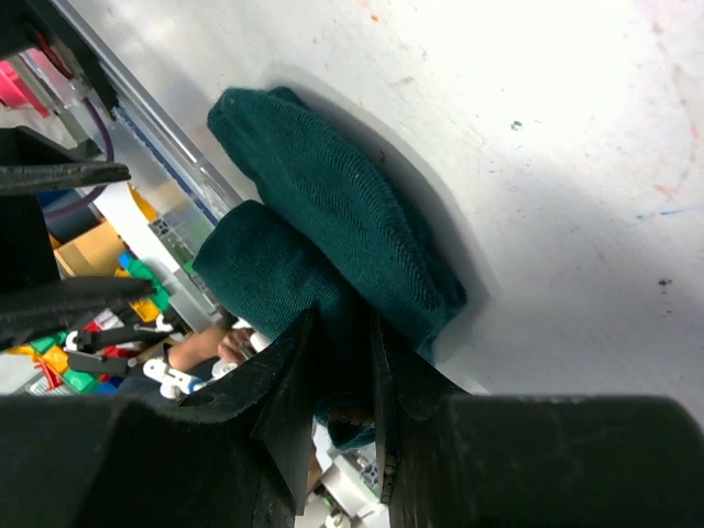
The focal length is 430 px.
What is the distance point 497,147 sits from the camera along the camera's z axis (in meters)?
0.07

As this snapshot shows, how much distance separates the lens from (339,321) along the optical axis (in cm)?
13.2

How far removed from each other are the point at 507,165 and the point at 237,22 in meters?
0.08

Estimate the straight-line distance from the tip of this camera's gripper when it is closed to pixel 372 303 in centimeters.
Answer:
3.5

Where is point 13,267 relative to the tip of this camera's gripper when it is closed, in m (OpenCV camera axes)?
(-0.135, -0.016, 0.024)

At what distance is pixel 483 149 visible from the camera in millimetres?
68

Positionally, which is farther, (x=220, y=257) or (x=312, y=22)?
(x=220, y=257)

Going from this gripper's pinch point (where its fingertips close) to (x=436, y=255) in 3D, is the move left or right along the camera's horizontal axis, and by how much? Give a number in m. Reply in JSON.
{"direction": "right", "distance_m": 0.023}

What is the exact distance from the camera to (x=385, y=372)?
8.9 cm

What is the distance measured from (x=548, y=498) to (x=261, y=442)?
42mm

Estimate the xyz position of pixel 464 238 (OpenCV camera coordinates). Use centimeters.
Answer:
(2.1, -0.5, 8.8)

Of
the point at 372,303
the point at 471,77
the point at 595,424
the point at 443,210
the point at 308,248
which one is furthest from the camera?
the point at 308,248

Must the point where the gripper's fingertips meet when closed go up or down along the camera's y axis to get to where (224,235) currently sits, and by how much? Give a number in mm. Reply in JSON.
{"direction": "up", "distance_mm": 27}

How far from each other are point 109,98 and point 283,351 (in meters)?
0.28

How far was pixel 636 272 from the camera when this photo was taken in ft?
0.20

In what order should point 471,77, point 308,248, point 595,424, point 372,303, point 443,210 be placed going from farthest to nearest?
point 308,248
point 372,303
point 443,210
point 471,77
point 595,424

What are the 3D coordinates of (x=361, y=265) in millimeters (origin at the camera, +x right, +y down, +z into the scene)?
(0, 1, 109)

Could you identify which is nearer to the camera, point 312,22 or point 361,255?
point 312,22

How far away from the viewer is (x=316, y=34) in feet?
0.27

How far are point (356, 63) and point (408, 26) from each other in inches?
0.66

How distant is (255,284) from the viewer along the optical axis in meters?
0.14

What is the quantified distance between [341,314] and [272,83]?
0.220 feet

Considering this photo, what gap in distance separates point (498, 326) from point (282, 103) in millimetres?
72

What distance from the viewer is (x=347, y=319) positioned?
131 mm

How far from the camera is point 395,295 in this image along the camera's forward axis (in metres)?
0.11

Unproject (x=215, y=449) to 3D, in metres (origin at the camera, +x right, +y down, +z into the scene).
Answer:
(-0.017, 0.021, 0.049)

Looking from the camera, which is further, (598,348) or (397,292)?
(397,292)
